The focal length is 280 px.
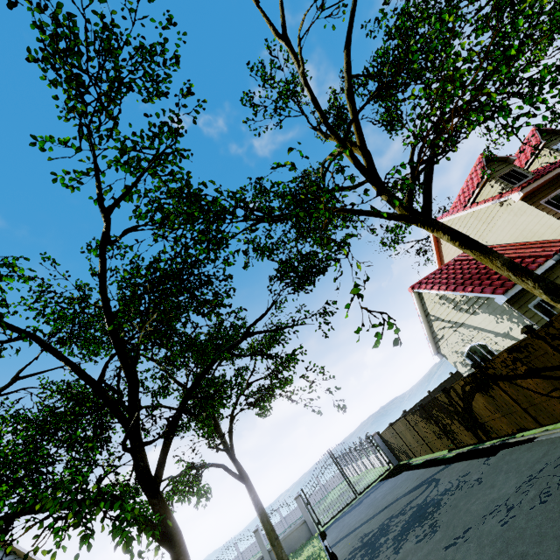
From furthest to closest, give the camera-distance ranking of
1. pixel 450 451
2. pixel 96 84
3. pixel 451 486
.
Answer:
pixel 450 451
pixel 451 486
pixel 96 84

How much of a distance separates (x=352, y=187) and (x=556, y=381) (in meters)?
9.68

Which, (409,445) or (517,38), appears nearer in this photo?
(517,38)

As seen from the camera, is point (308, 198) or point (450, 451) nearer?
point (308, 198)

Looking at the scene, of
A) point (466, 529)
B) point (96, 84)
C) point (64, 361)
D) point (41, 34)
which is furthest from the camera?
point (466, 529)

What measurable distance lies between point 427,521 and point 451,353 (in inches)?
367

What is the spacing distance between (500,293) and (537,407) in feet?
14.4

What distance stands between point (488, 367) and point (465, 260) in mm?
8290

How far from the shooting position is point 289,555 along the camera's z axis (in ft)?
58.3

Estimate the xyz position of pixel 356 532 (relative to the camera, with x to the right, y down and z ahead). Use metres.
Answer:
(3.52, 11.60, 12.87)

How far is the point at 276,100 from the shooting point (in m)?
12.8

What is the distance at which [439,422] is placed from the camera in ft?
44.5

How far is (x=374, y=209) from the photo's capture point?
20.4 feet

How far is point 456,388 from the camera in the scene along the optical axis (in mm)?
11305

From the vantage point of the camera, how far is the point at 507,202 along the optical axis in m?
14.2

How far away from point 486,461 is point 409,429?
7877 mm

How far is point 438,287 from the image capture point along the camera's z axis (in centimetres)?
1393

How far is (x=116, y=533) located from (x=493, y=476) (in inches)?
382

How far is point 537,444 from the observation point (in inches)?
311

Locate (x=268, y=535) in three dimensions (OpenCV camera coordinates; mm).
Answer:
(-647, 14025, 15344)

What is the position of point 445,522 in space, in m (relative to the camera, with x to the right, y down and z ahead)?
(4.51, 6.61, 7.62)

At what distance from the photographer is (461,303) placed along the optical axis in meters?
13.4

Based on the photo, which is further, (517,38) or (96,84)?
(517,38)
